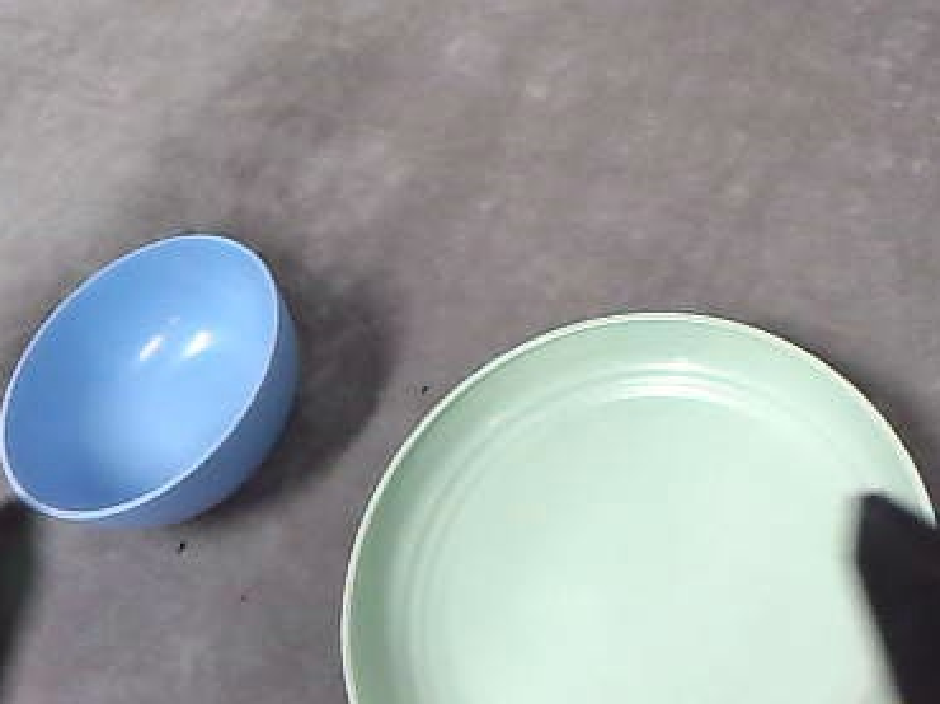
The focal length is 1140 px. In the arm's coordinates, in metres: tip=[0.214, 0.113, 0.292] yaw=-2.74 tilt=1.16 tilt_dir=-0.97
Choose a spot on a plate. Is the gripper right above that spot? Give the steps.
Plate: at (628, 593)
Spot straight below the gripper: below the picture
Offset right in the picture ≈ -0.048 m
Offset up in the picture ≈ 0.118 m
Picture right, in the arm's axes = (cos(yaw), sin(yaw)) = (cos(-2.74), sin(-2.74)) = (-0.920, -0.391)
Picture up, in the arm's axes = (-sin(yaw), cos(yaw)) = (0.391, -0.920)
Move = offset right * picture right + offset up * picture up = -0.048 * (-0.920, -0.391) + 0.118 * (0.391, -0.920) = (0.090, -0.090) m
Target = tip + move = (0.214, 0.113) + (0.090, -0.090) = (0.304, 0.023) m
Distance to move = sqrt(0.090^2 + (-0.090)^2) = 0.127 m
Lined up (within 0.02 m)? 0.127 >= 0.02, so no
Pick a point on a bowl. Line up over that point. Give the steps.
Bowl: at (148, 377)
Spot straight below the gripper: below the picture
Offset right in the picture ≈ -0.256 m
Offset up in the picture ≈ 0.257 m
Picture right, in the arm's axes = (cos(yaw), sin(yaw)) = (cos(-2.74), sin(-2.74)) = (-0.920, -0.391)
Picture up, in the arm's axes = (-sin(yaw), cos(yaw)) = (0.391, -0.920)
Move = offset right * picture right + offset up * picture up = -0.256 * (-0.920, -0.391) + 0.257 * (0.391, -0.920) = (0.336, -0.136) m
Target = tip + move = (0.214, 0.113) + (0.336, -0.136) = (0.550, -0.023) m
Distance to move = sqrt(0.336^2 + (-0.136)^2) = 0.362 m
Already lined up (within 0.02 m)? 0.362 >= 0.02, so no
